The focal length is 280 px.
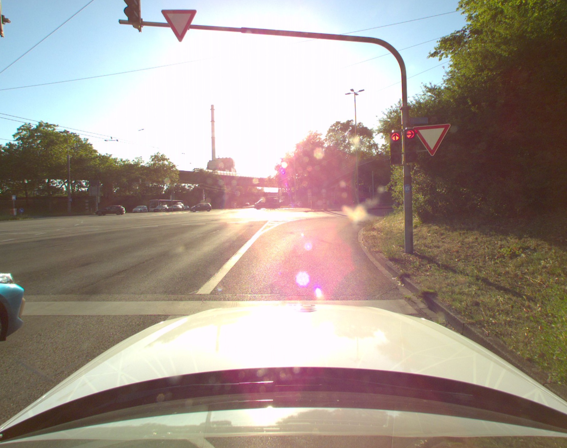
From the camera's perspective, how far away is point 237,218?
23.8 metres

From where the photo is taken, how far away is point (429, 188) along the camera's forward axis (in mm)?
9544

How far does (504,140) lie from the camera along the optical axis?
687 centimetres

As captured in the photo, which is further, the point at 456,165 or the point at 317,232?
the point at 317,232

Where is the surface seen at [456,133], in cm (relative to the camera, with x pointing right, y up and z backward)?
(508, 263, -786)

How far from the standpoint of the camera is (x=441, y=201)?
942 cm

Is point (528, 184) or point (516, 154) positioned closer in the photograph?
point (528, 184)

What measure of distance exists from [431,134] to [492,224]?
2.94 metres

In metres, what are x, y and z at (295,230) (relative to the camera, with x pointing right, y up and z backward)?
(0.61, -0.28, -13.60)

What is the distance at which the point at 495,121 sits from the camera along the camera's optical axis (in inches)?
288

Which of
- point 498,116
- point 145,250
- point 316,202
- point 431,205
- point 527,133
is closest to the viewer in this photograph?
point 527,133

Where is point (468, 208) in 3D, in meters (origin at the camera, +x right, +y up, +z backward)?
(6.36, 0.53, -9.43)

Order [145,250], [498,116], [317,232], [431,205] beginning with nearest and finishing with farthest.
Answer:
[498,116] < [145,250] < [431,205] < [317,232]

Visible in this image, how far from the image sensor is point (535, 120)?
664cm

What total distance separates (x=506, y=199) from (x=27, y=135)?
74.8m

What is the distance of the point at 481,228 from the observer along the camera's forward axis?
24.1ft

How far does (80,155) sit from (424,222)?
68023mm

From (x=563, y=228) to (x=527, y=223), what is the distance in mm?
954

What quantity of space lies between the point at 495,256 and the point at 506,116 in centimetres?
428

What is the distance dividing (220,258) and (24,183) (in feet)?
233

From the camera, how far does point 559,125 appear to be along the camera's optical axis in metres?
6.45

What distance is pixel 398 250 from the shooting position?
22.0 ft

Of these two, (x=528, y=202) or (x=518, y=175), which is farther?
(x=518, y=175)
